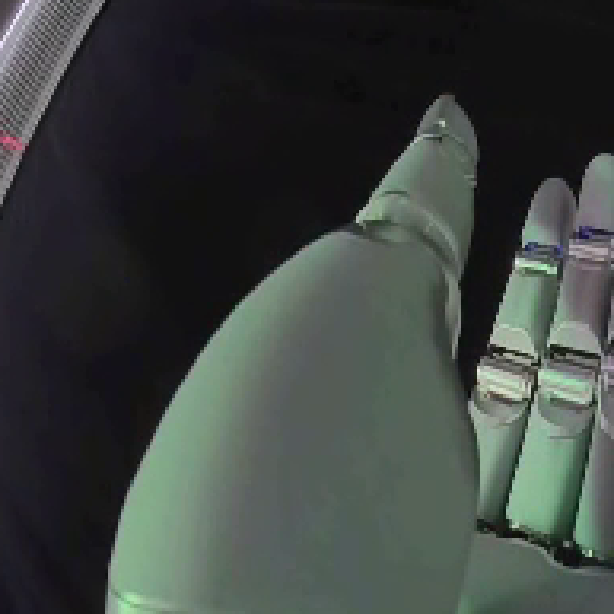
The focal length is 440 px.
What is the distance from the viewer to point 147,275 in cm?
78.5

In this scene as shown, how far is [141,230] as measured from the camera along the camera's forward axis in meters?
0.81

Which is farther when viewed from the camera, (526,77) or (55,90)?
(55,90)

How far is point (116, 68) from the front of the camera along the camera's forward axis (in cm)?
98.4

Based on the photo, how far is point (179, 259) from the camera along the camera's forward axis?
30.01 inches

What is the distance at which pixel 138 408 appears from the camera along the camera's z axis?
73.6 centimetres

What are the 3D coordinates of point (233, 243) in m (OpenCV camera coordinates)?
(-0.123, -0.083, 0.722)

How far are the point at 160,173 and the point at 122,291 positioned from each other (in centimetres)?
19.3

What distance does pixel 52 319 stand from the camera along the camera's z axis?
873 mm

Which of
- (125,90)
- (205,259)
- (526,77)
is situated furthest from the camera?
(125,90)

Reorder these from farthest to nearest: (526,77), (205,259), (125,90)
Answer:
1. (125,90)
2. (205,259)
3. (526,77)

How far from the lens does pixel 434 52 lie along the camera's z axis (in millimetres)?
651

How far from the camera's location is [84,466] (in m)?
0.76

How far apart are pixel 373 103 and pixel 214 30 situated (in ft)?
1.39

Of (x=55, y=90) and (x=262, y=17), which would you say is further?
(x=55, y=90)

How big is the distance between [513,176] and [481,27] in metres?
0.24

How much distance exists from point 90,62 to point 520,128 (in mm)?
1074

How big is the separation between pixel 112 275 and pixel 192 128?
0.890 feet

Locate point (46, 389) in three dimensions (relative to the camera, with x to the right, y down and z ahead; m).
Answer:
(-0.552, 0.139, 0.842)

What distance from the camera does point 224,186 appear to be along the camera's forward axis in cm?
75.5

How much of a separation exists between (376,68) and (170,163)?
41.9cm

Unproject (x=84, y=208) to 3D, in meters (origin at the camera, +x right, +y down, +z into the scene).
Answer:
(-0.498, -0.163, 0.905)
